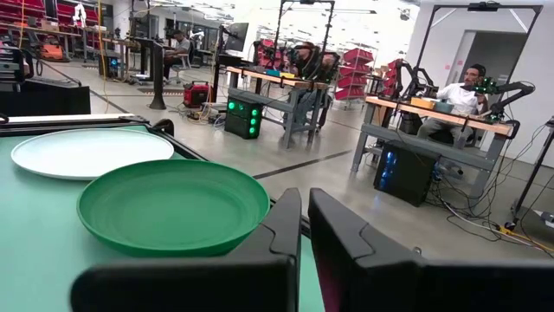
Could you estimate how far the person located at x=458, y=91 is from the camera? Use meters. Just the number.
2.8
At what distance from the camera does pixel x=313, y=46 appear? Use meters. Just the number.
3.4
What distance separates pixel x=280, y=181 from the camera? Use meters. Just the number.
2.5
How far back from the lens is pixel x=519, y=159? Use meters. Just the number.
3.8
